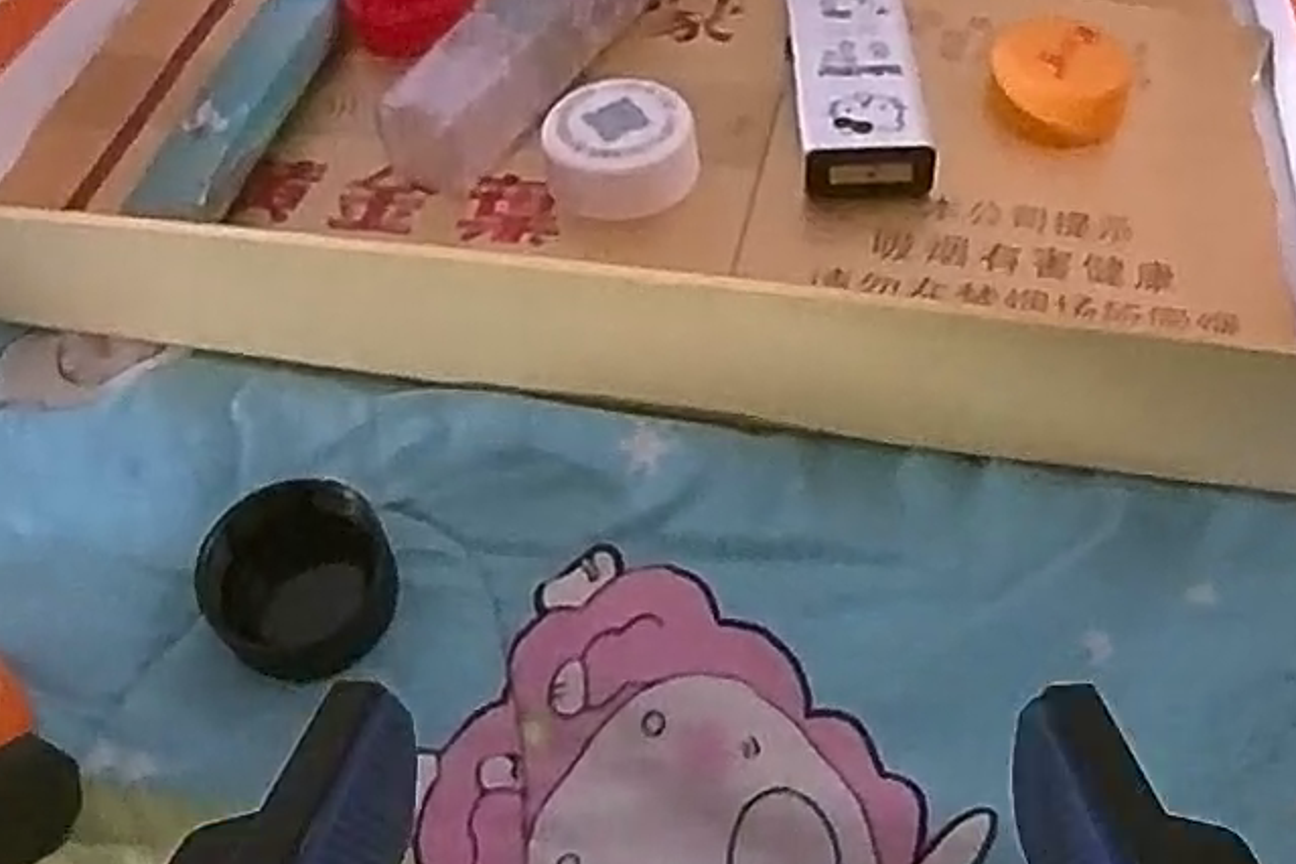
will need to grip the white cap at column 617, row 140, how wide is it 0.028 meters
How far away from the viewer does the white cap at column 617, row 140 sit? 0.230 meters
